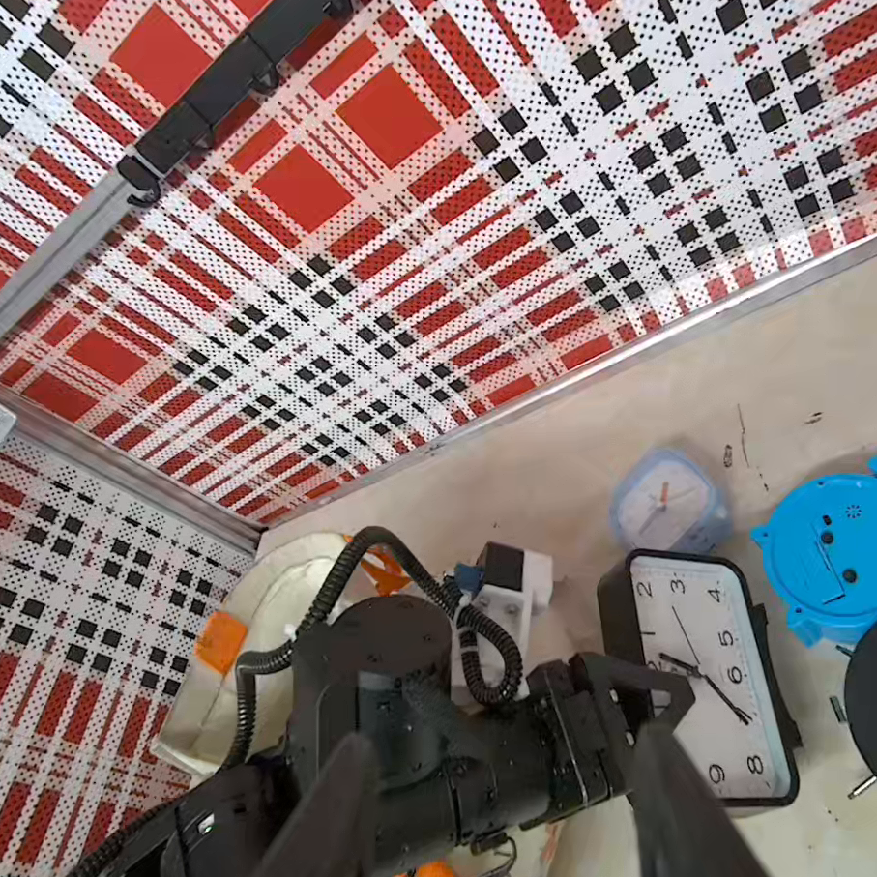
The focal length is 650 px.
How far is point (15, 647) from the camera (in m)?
0.772
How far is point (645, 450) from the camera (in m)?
0.661
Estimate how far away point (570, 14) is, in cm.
52.2
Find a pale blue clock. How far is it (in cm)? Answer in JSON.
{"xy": [666, 507], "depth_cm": 58.7}
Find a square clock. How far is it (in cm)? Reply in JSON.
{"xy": [712, 633], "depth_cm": 48.3}
